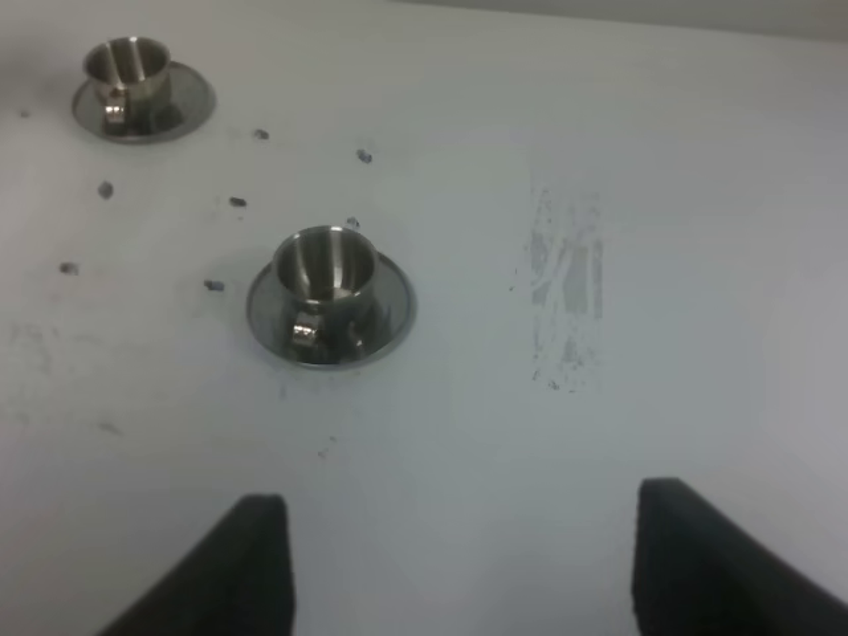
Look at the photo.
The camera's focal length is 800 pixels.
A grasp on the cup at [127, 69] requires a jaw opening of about 51 millimetres.
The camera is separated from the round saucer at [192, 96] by 589 millimetres.
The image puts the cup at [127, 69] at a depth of 576 millimetres.
